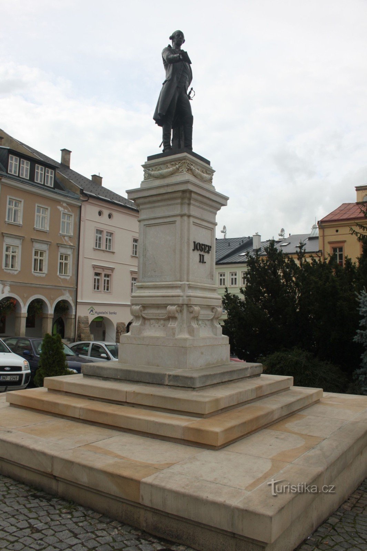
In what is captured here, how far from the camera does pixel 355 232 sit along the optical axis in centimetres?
1159

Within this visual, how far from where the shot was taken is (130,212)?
37031mm

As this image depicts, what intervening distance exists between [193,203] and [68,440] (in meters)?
3.94

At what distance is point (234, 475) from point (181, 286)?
11.2 ft

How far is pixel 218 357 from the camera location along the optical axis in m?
7.11

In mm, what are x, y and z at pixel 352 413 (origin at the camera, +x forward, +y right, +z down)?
(6270, 2310, 1889)

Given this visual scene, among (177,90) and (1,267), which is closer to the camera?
(177,90)

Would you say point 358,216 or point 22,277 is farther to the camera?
point 358,216

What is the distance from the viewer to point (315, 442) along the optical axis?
15.8 feet

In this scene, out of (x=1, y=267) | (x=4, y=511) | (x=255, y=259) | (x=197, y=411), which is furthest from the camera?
(x=1, y=267)

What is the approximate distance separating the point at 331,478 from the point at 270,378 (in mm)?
3078

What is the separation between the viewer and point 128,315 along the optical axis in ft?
119

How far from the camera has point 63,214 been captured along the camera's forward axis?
3159 cm

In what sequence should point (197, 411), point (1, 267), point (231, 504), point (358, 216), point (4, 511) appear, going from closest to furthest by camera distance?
point (231, 504), point (4, 511), point (197, 411), point (1, 267), point (358, 216)

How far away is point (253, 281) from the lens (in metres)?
11.6

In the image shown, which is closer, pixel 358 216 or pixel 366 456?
pixel 366 456

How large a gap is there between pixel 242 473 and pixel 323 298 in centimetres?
621

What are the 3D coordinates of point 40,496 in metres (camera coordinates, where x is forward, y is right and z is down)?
(4.28, -1.33, 2.06)

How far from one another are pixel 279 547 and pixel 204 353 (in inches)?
143

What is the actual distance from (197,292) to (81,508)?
3626 mm

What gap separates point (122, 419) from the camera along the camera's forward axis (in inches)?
205

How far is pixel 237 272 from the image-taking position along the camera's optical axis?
153 feet

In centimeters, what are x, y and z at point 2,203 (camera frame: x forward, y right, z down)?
(2716, -1072, -427)
